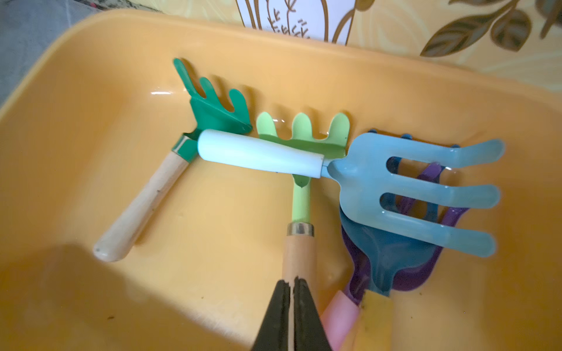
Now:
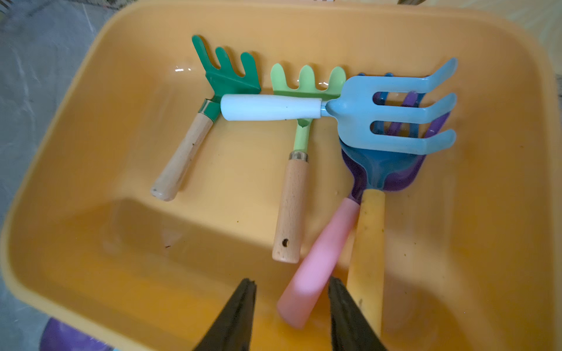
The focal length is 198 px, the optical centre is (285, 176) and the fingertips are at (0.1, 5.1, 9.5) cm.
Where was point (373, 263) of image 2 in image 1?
out of view
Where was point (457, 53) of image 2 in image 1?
[498, 128]
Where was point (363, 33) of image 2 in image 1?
[382, 86]
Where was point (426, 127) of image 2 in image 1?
[447, 207]
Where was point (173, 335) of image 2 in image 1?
out of view
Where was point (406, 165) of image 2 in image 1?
[421, 258]
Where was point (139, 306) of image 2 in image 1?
out of view
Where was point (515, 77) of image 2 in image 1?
out of view
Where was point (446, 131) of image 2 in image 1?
[480, 232]
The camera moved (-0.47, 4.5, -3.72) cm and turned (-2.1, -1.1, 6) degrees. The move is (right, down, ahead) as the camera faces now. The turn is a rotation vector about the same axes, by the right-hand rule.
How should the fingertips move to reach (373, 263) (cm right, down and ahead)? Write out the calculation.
In image 1: out of view, so can't triangulate
Depth by eye: about 13.8 cm
Right of the camera: about 6.1 cm
Down from the camera: about 5.7 cm
From the fingertips = (right, down, depth) - fingertips = (6.1, 5.7, 13.8) - (0.1, 5.1, 9.5) = (6.0, 0.6, 4.3) cm
Is that point where the fingertips would close? no
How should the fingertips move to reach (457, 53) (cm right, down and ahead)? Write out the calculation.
In image 1: (498, 128)
Lens distortion: small
Corrected for the turn = (498, 128) rotated by (2.1, 1.1, -6) degrees = (502, 96)
Disparity in x = 502 - 457 = 45 px
Pixels from centre = 502 - 285 = 217 px
Depth = (focal length * move right - pixels from centre * move ahead) / disparity = (198 * (-0.47) - 217 * (-3.72)) / 45 = (-93.06 - (-807.24)) / 45 = 714.18 / 45 = 15.9 cm
Right of the camera: about 13.9 cm
Down from the camera: about -9.2 cm
From the fingertips = (right, down, depth) - fingertips = (13.9, -9.2, 15.9) - (0.1, 5.1, 9.5) = (13.8, -14.3, 6.4) cm
Is that point where the fingertips would close? no
